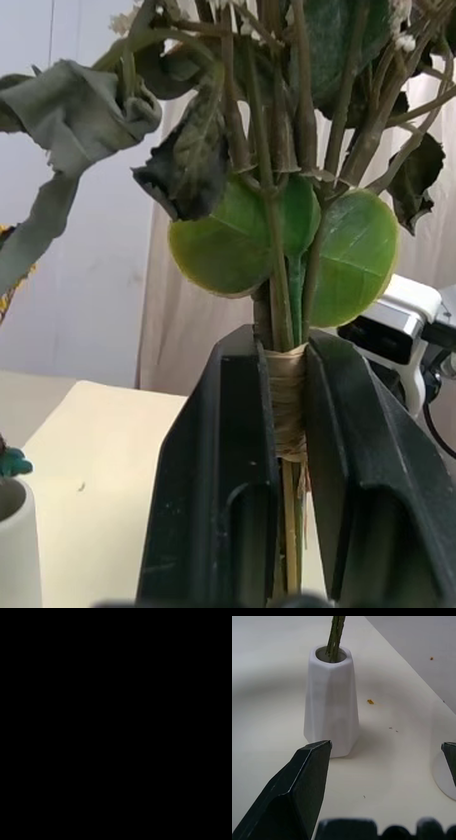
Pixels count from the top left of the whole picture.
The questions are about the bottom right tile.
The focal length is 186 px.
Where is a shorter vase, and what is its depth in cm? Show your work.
Position in the image: (330, 704)
Edges: (305, 701), (356, 701)
Size in the image = 356 - 305 = 51 px
Actual size ≈ 5.8 cm
Depth = focal length × actual size / size in the image = 186 × 5.8 / 51 = 21.2 cm
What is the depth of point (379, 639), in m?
0.508
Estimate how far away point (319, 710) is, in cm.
20.5
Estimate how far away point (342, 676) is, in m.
0.180
